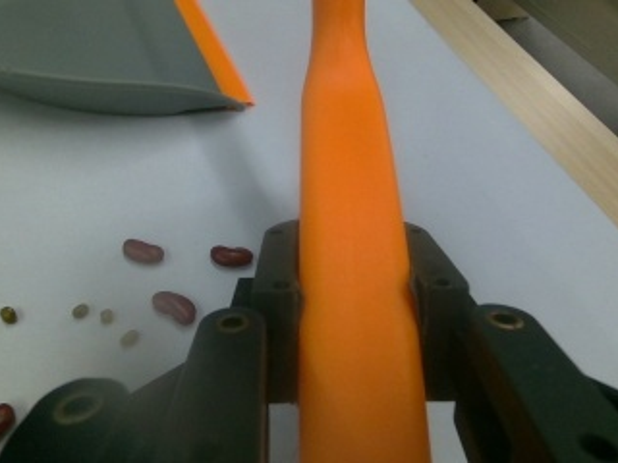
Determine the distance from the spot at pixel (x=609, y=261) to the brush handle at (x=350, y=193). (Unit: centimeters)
17.9 cm
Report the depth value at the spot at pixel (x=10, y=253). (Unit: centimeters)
14.9 cm
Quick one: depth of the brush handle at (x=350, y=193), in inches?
3.3 in
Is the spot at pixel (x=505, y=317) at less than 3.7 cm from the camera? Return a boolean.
False
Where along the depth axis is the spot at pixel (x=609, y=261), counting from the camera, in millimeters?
200 mm
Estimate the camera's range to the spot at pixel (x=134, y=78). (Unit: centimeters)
20.6 cm
